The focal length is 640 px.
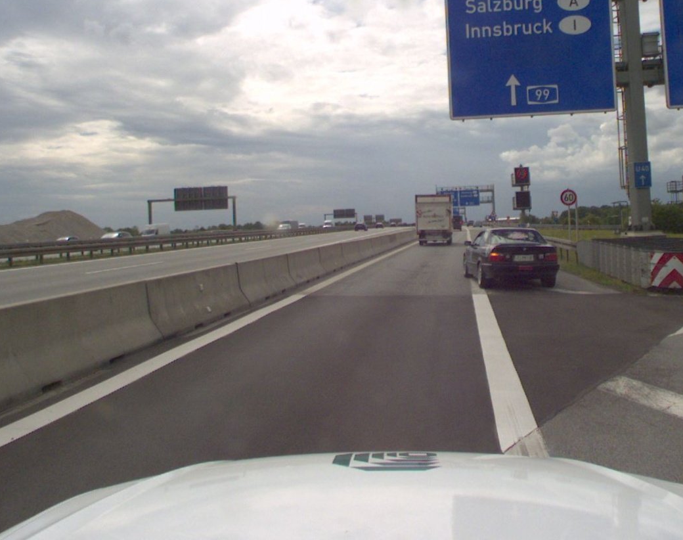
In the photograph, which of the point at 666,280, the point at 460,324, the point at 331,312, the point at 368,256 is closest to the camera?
the point at 460,324

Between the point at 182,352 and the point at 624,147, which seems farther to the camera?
the point at 624,147

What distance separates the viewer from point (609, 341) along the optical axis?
25.2 feet

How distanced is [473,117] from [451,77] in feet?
5.35

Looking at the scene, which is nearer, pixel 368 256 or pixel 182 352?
pixel 182 352

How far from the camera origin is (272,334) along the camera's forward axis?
29.6 ft

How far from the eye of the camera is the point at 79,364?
266 inches

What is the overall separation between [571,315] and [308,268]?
8.59 metres

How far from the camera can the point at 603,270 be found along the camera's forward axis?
15.7m

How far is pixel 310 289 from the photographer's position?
14867mm

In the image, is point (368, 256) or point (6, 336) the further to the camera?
point (368, 256)

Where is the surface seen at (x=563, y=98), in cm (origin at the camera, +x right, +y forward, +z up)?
(777, 2128, 587)

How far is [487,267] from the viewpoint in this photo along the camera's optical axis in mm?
13281

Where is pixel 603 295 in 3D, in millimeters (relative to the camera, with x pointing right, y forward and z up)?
(5095, 12094, -482)

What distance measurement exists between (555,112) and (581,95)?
106 centimetres

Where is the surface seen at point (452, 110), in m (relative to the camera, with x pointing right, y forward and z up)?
(3.97, 21.91, 5.56)

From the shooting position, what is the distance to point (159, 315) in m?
8.72

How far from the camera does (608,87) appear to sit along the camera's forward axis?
2106 cm

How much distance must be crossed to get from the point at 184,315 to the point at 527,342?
4791mm

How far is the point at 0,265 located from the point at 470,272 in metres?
22.2

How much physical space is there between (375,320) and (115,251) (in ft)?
105

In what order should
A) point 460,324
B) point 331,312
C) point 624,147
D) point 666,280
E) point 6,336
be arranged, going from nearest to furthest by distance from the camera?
point 6,336, point 460,324, point 331,312, point 666,280, point 624,147

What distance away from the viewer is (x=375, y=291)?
14.0 meters
